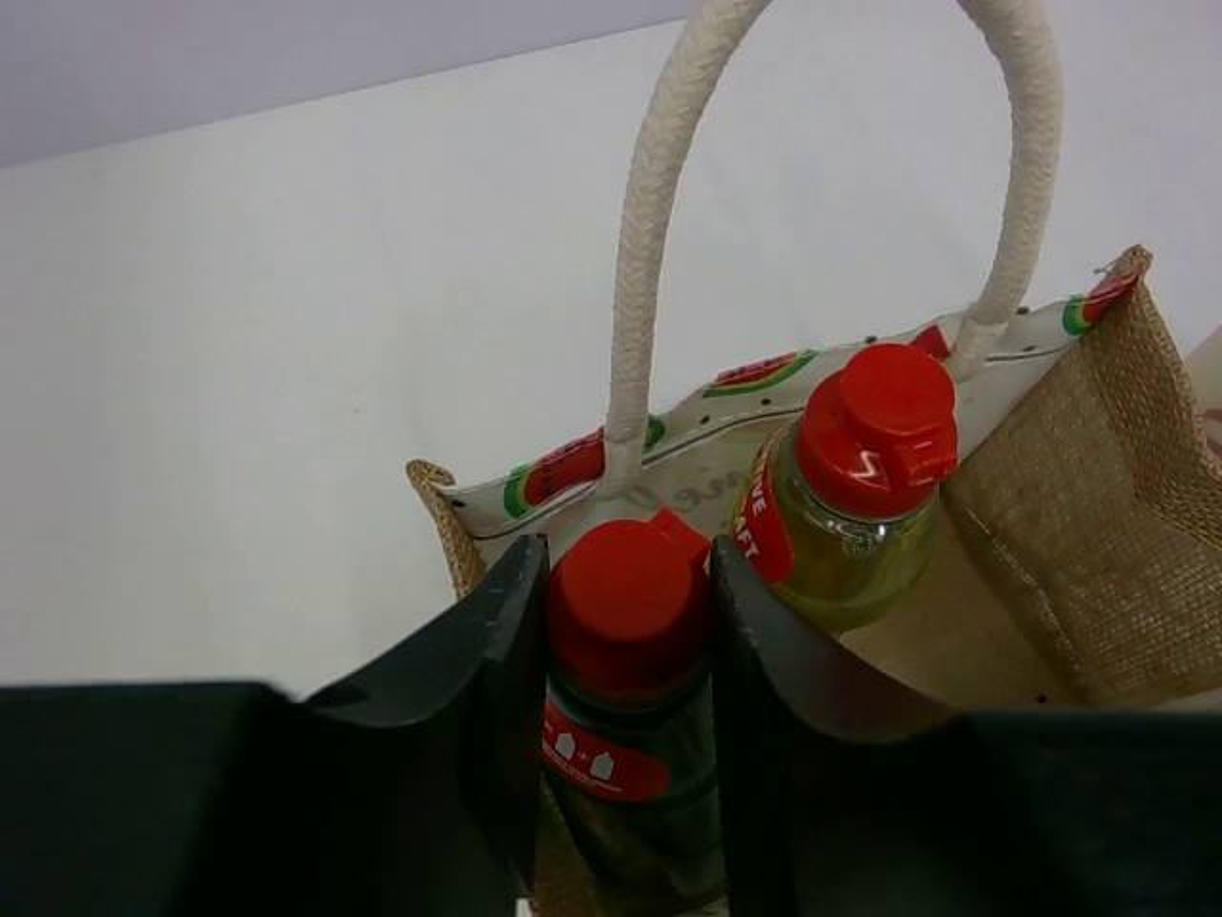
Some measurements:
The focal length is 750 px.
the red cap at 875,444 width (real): 33 millimetres.
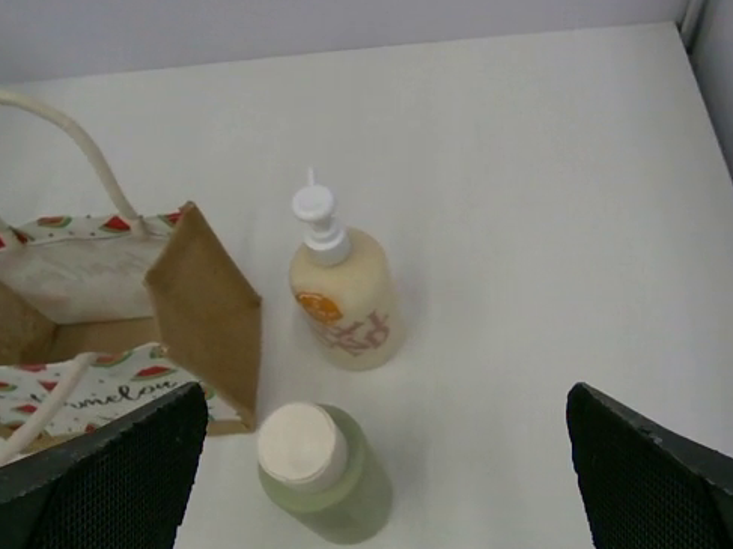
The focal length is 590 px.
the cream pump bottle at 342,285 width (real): 73 millimetres.
